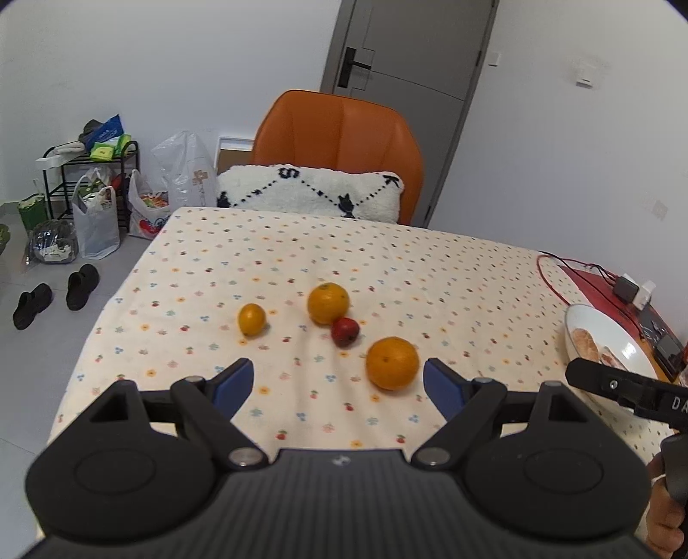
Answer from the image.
What's the distance to the spot at <283, 20> from the camera position? Give it in cm. Reply in plain English. In this image, the depth of the spot at <283, 20> is roughly 120.3 cm.
What's the distance to the spot at <179, 194> from the camera position? Give it in cm. Reply in plain English. The range from the camera to the spot at <179, 194> is 140.6 cm.
What's the spatial distance between the spot at <228, 284> and the spot at <350, 274>? Give it in cm. Reply in plain English. The spot at <350, 274> lies at a distance from the spot at <228, 284> of about 13.9 cm.
What's the distance from my viewpoint to the spot at <228, 284>? Give it in cm. Reply in plain English. The spot at <228, 284> has a depth from the camera of 31.0 cm.
Camera distance of the spot at <600, 182>? Give it in cm. Reply in plain English. The z-distance from the camera to the spot at <600, 182> is 82.6 cm.
How far back from the spot at <350, 274> is the spot at <96, 206> along the optical axis? Give it in cm. Reply in plain English. Taking the spot at <350, 274> as the reference, the spot at <96, 206> is farther away by 81.5 cm.
Depth estimate for the spot at <434, 91>, please. Give it in cm. Reply in plain English. In this image, the depth of the spot at <434, 91> is roughly 155.4 cm.
Any idea how far the spot at <600, 182> is from the spot at <283, 20>? Give it in cm. Reply in plain English. Straight-line distance, the spot at <600, 182> to the spot at <283, 20>: 163.4 cm.
